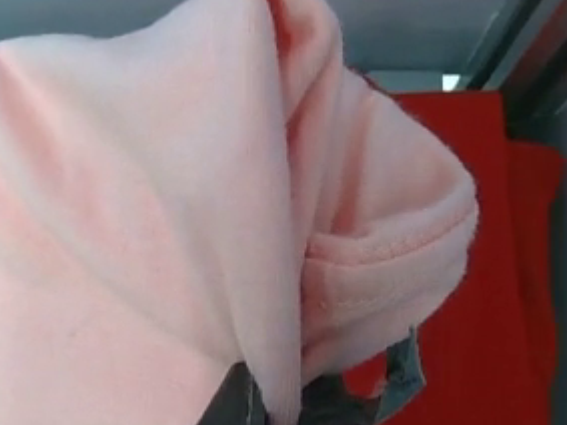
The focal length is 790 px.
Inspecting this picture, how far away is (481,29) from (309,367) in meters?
0.210

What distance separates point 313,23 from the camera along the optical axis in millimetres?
124

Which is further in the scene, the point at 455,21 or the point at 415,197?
the point at 455,21

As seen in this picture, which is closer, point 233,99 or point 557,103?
point 233,99

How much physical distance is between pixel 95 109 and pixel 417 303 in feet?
0.273

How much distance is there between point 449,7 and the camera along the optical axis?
11.01 inches

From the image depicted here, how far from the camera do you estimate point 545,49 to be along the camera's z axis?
0.280m

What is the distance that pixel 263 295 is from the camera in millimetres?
114

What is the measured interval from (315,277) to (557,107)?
0.230 meters

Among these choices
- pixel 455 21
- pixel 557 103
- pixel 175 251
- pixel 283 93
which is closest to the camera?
pixel 283 93

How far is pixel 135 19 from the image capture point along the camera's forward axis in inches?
11.29

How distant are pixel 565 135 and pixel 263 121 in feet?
0.737

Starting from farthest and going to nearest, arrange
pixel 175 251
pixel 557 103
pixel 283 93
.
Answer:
pixel 557 103
pixel 175 251
pixel 283 93

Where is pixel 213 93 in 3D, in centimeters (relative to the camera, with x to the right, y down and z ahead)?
(-1.2, -2.0, 13.6)

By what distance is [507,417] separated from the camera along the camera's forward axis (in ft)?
0.880

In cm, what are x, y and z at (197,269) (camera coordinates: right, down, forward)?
(-1.7, 1.1, 15.2)

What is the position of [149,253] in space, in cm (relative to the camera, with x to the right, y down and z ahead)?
(-2.8, 0.9, 16.4)

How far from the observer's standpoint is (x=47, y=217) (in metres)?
0.179

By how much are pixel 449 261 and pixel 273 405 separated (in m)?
0.037

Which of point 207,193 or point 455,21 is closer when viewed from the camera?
point 207,193

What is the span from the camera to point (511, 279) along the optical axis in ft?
0.922

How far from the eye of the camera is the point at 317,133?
4.75 inches
